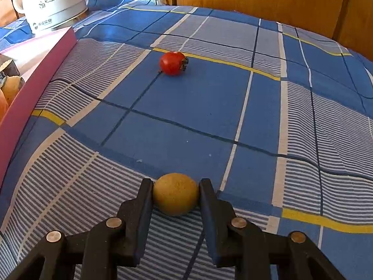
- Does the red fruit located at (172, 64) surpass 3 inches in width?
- nope
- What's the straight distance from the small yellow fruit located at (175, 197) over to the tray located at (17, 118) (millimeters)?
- 163 millimeters
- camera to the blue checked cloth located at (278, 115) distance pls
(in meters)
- 0.169 meters
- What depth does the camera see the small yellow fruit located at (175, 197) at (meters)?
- 0.105 meters
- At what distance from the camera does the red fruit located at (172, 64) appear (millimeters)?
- 198 millimeters
